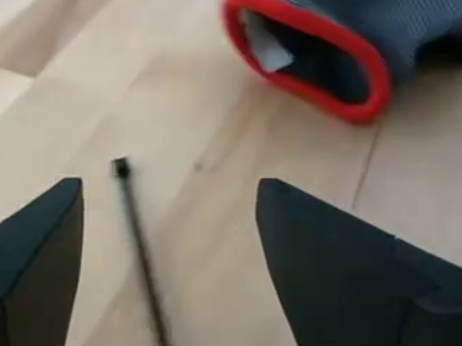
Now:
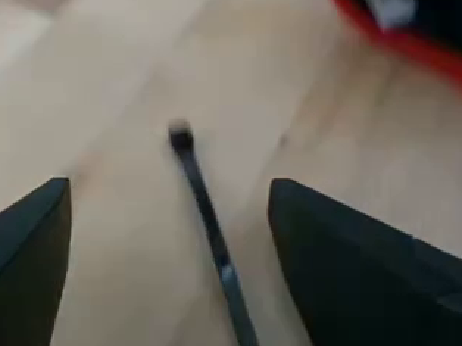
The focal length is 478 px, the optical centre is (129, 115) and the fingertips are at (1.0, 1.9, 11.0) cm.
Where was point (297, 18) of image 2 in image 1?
[218, 69]
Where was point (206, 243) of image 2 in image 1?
[136, 253]
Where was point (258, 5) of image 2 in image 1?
[189, 59]
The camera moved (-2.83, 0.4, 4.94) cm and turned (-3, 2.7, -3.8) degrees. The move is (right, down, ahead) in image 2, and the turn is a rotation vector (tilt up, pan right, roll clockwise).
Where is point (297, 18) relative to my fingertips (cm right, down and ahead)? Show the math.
Same point in image 1: (218, 69)
Lens distortion: small
Without the rotation = (218, 69) rotated by (3, -2.7, 3.8) degrees = (199, 49)
Disparity in x = 199 − 297 = -98 px
Pixels from centre = 199 − 129 = 70 px
Depth = (focal length × move right − pixels from centre × move ahead) / disparity = (478 × (-2.83) − 70 × 4.94) / (-98) = (-1352.74 − 345.8) / (-98) = -1698.54 / (-98) = 17.3 cm
Right of the camera = (x − centre x) × depth / focal length = (297 − 129) × 17.3 / 478 = 6.1 cm
Down from the camera = (y − centre y) × depth / focal length = (18 − 115) × 17.3 / 478 = -3.5 cm
From the fingertips = (right, down, depth) − fingertips = (6.1, -3.5, 17.3) − (1.0, 1.9, 11.0) = (5.1, -5.4, 6.3) cm
Between the fingers? no
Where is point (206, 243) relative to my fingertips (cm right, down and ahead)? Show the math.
Same point in image 1: (136, 253)
Lens distortion: small
Without the rotation = (136, 253) rotated by (3, -2.7, 3.8) degrees = (105, 226)
Disparity in x = 105 − 206 = -101 px
Pixels from centre = 105 − 129 = -24 px
Depth = (focal length × move right − pixels from centre × move ahead) / disparity = (478 × (-2.83) − (-24) × 4.94) / (-101) = (-1352.74 − (-118.56)) / (-101) = -1234.18 / (-101) = 12.2 cm
Right of the camera = (x − centre x) × depth / focal length = (206 − 129) × 12.2 / 478 = 2.0 cm
Down from the camera = (y − centre y) × depth / focal length = (243 − 115) × 12.2 / 478 = 3.3 cm
From the fingertips = (right, down, depth) − fingertips = (2.0, 3.3, 12.2) − (1.0, 1.9, 11.0) = (1.0, 1.4, 1.2) cm
Between the fingers? maybe
